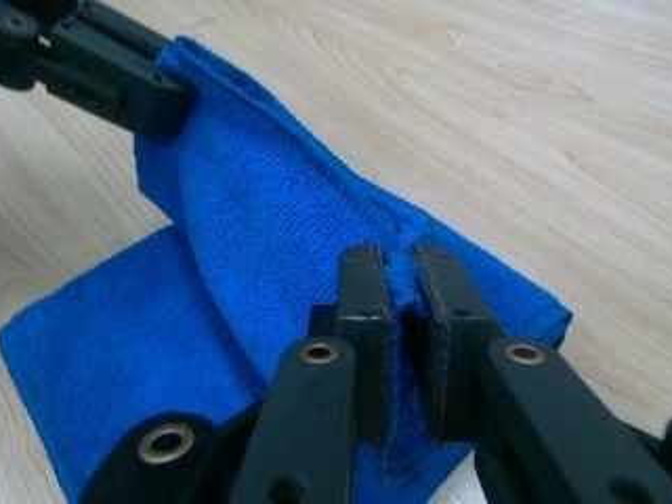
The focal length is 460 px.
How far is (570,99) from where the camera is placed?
24.8cm

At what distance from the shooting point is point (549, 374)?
6.1 cm

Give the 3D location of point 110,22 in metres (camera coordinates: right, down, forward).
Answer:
(-0.070, -0.071, 0.143)

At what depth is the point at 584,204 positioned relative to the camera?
19.8 centimetres

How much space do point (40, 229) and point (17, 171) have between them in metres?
0.057

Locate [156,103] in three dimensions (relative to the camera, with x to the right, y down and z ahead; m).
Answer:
(-0.055, -0.045, 0.142)

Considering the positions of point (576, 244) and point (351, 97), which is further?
point (351, 97)

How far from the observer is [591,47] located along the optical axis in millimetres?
281

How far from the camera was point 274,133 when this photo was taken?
5.31 inches

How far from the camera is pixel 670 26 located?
0.948 ft

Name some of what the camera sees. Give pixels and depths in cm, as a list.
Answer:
- blue cloth (257, 229): 12.0 cm

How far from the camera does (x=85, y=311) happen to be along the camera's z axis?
17.4 centimetres

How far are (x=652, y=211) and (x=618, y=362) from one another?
80mm

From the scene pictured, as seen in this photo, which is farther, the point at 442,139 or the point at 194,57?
the point at 442,139

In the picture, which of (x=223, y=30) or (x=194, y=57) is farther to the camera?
(x=223, y=30)

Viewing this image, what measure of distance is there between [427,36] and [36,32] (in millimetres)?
246

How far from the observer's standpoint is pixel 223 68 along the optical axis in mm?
141

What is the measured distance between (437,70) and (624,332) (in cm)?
19.1
